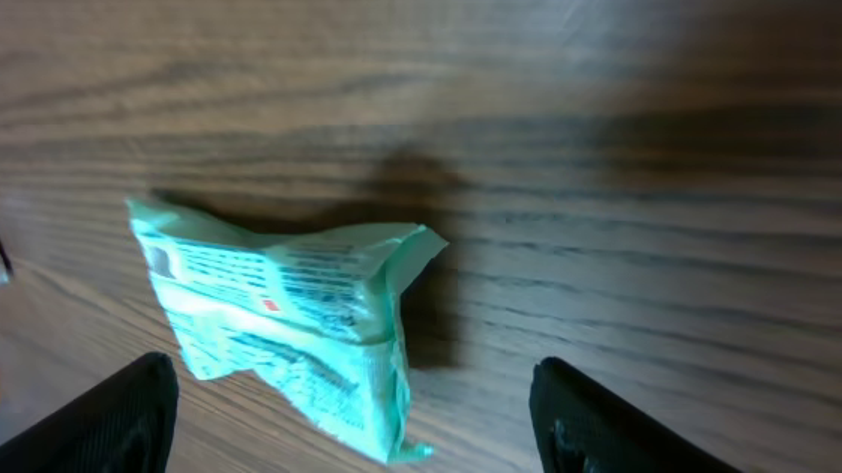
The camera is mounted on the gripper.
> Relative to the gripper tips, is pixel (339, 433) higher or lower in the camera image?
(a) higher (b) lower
b
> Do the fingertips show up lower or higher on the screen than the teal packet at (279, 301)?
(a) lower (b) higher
a
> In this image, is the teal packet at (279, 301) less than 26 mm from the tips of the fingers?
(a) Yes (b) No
b
